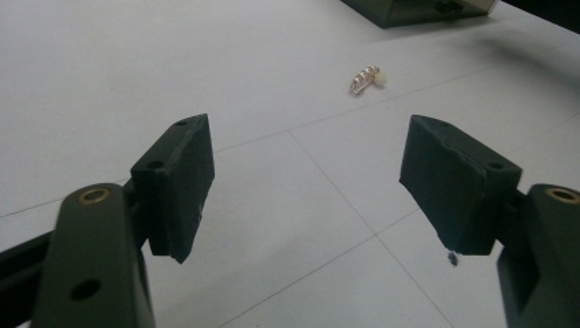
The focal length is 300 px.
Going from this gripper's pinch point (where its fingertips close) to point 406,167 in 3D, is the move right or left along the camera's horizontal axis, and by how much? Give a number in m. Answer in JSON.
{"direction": "right", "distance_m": 0.038}

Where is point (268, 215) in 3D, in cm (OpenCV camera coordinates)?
(-1.2, 2.8, 16.4)

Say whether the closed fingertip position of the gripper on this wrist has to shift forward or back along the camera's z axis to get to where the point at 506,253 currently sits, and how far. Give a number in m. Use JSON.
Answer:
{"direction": "back", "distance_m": 0.035}

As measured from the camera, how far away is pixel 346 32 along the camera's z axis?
1.116ft

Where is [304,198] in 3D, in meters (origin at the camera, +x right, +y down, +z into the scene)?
(0.008, 0.020, 0.174)

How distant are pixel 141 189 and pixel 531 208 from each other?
9.4 cm

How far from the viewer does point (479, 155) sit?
0.263 ft

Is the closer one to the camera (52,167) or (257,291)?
(257,291)

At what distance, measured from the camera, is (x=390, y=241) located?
0.538 ft

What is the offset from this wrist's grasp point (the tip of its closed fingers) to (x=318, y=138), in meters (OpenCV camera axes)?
(0.015, -0.013, 0.103)

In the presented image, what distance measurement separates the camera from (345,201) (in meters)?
0.178

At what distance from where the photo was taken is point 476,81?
0.307 metres

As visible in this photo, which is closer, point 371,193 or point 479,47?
point 371,193

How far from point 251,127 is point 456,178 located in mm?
148

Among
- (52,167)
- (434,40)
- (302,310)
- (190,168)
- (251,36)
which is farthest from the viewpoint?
(434,40)

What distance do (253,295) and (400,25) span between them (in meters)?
0.369

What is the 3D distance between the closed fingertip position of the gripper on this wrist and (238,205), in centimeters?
7.1

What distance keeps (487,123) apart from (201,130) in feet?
0.843

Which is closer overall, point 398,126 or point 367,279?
point 367,279

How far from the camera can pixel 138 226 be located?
75 millimetres

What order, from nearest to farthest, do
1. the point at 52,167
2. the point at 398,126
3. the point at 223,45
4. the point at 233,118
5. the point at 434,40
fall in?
the point at 52,167
the point at 233,118
the point at 398,126
the point at 223,45
the point at 434,40

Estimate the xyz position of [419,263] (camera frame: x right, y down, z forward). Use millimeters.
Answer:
(69, 53, 158)

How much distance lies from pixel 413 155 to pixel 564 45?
493 mm

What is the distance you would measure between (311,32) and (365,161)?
19.2cm

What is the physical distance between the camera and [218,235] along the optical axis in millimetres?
151

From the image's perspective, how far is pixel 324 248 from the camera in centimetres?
15.5

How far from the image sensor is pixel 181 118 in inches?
8.00
